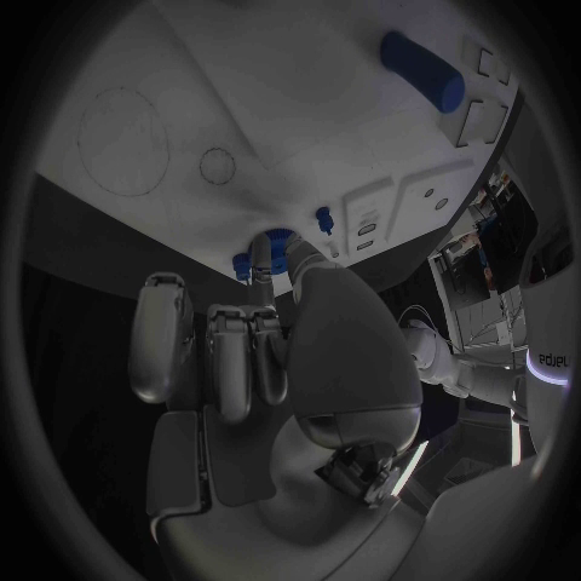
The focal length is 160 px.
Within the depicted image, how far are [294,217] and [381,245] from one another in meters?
0.179

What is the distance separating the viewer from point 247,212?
5.10 inches

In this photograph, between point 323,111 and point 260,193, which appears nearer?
point 323,111

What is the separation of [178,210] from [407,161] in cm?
19.8

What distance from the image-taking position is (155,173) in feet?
0.238

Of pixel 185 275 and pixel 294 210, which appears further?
pixel 185 275

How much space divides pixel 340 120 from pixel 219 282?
0.703 feet

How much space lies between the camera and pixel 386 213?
165 millimetres

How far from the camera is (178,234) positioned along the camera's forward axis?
12.3cm

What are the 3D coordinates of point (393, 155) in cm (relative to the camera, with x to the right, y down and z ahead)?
(9.0, -9.1, 10.1)

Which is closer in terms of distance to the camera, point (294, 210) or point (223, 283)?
point (294, 210)

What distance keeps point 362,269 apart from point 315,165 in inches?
10.79

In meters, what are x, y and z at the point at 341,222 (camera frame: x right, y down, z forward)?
(0.062, -0.062, 0.171)

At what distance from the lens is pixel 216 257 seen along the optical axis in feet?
0.558

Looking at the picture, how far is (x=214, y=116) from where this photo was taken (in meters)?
0.062

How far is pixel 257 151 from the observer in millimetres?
75

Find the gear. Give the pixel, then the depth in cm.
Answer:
[280,259], 16.9 cm

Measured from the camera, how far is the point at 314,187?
12.2 cm
